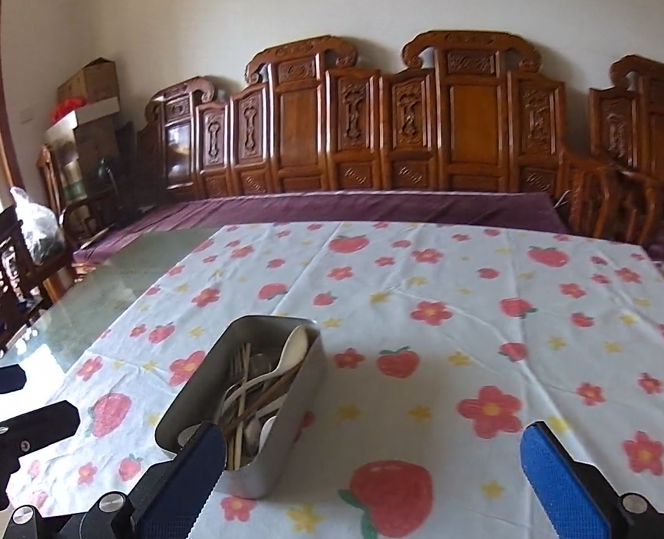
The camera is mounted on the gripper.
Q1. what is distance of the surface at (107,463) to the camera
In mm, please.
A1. 328 mm

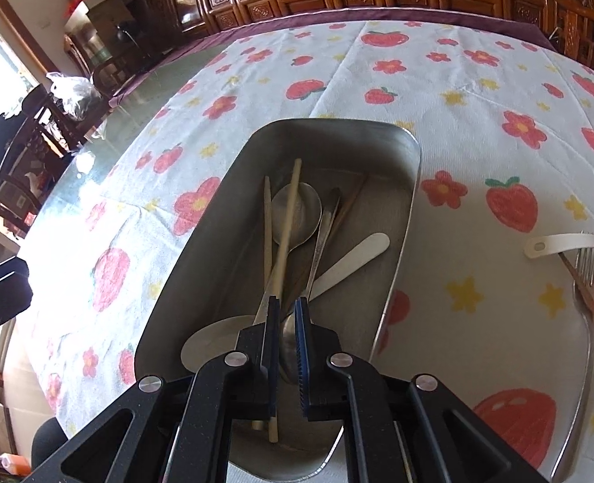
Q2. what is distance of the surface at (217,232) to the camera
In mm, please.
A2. 180 mm

